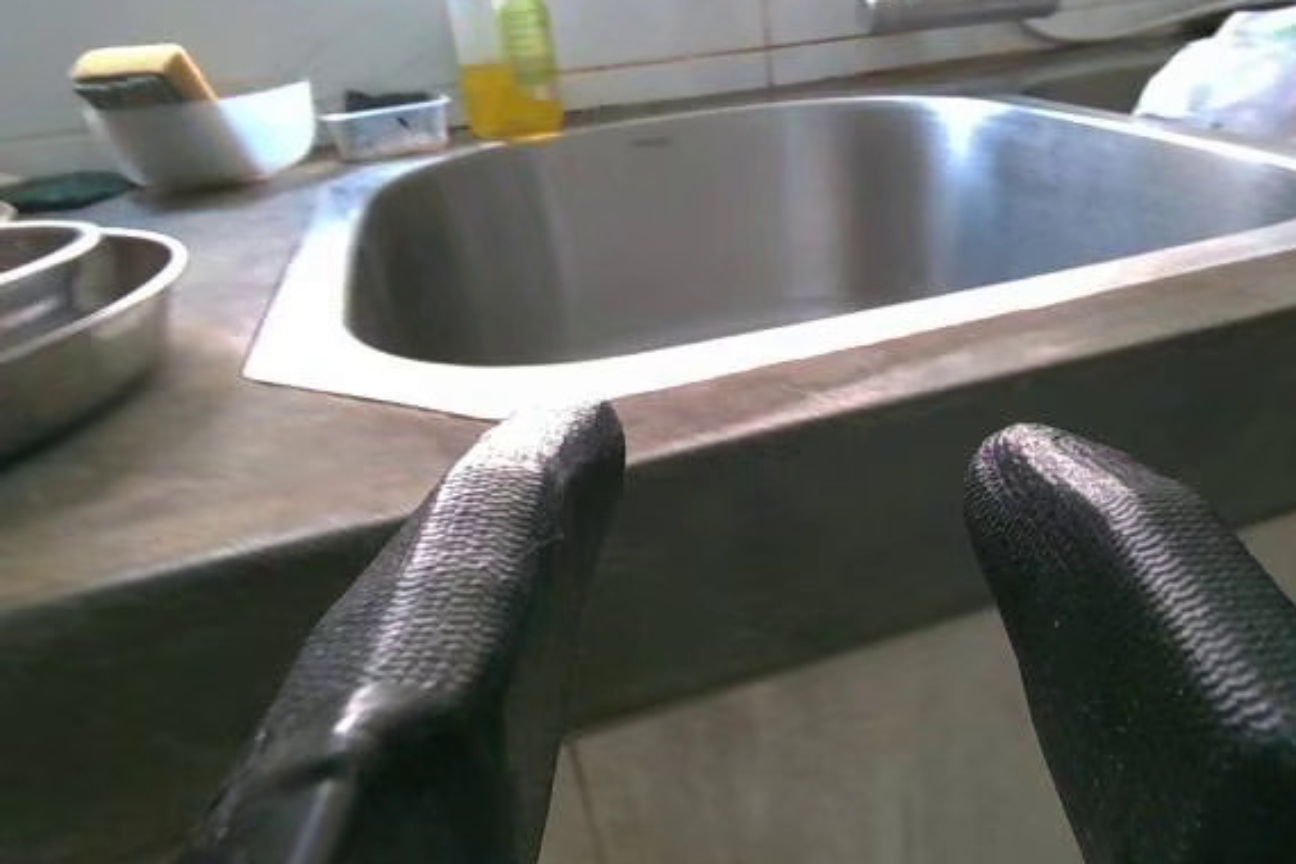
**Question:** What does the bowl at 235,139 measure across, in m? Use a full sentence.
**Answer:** The true width of the bowl at 235,139 is 0.053 m.

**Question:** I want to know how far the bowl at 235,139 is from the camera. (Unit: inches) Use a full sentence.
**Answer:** The estimated depth of the bowl at 235,139 from the camera is 22.2 in.

